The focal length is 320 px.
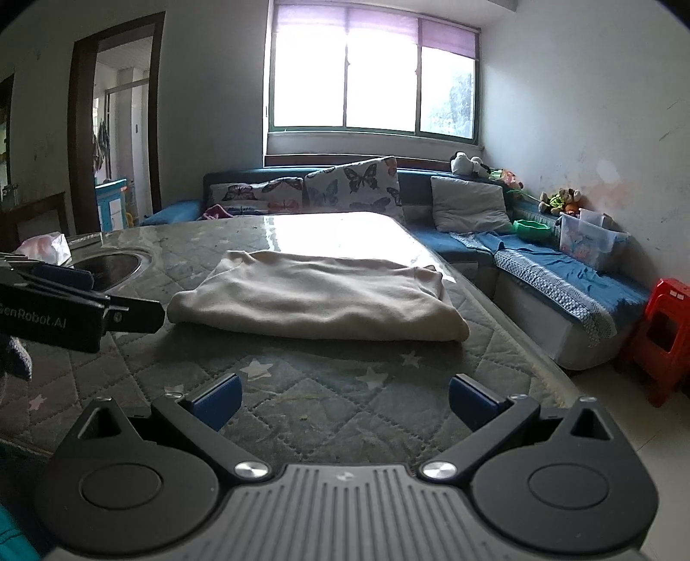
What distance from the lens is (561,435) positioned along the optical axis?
0.059 m

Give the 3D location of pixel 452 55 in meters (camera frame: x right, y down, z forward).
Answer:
(1.081, -2.441, 2.410)

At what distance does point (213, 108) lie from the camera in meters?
1.782

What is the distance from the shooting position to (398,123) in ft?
8.891

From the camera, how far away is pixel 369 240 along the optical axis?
1.870 feet

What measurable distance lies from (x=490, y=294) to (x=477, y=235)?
1.388ft

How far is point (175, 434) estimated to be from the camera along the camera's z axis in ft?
0.226

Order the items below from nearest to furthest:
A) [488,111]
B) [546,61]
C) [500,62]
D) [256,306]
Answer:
[256,306]
[546,61]
[500,62]
[488,111]

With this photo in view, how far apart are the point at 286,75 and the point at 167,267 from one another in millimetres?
2761

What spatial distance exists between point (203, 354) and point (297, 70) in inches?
117.73

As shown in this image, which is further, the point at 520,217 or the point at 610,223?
the point at 520,217

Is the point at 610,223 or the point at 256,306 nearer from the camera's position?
the point at 256,306

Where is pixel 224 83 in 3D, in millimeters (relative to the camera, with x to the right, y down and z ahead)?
(-819, -1464, 1719)

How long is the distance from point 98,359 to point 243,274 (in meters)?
0.187

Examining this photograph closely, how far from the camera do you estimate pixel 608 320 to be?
0.994 m

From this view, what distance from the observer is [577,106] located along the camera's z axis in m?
1.472

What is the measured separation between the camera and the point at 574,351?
114.0 cm

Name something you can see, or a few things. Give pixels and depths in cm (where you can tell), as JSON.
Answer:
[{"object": "window", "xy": [370, 82]}, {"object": "plastic storage box", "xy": [591, 243], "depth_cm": 142.3}, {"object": "red stool", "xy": [660, 340]}, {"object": "blue corner sofa", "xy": [538, 258], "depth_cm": 151.7}]
